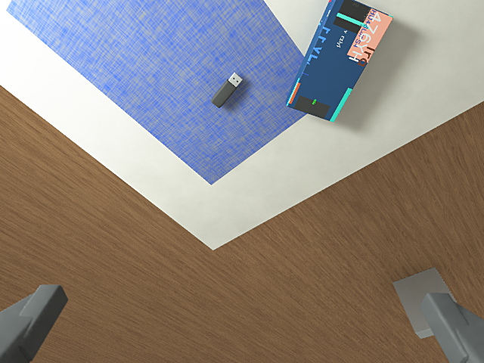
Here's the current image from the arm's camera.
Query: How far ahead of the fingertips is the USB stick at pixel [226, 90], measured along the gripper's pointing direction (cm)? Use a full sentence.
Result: In the gripper's forward direction, the gap from the tips to the USB stick at pixel [226, 90] measures 29.2 cm.
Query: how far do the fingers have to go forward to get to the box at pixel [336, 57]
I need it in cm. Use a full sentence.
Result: Along the gripper's pointing direction, the box at pixel [336, 57] lies ahead of the fingertips by 27.7 cm.
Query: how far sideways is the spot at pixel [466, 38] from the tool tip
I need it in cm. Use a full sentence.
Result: Relative to the jaws, the side-to-side position of the spot at pixel [466, 38] is 24.0 cm to the right.
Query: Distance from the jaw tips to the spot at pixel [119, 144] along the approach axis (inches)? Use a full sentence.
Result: The forward offset of the spot at pixel [119, 144] from the gripper's fingertips along the gripper's pointing direction is 12.1 in.
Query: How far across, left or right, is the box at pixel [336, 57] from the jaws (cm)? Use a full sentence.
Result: Measured sideways from the fingers, the position of the box at pixel [336, 57] is 9.7 cm to the right.
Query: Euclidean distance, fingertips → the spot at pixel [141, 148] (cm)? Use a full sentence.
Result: The spot at pixel [141, 148] lies roughly 35.6 cm from the fingertips.
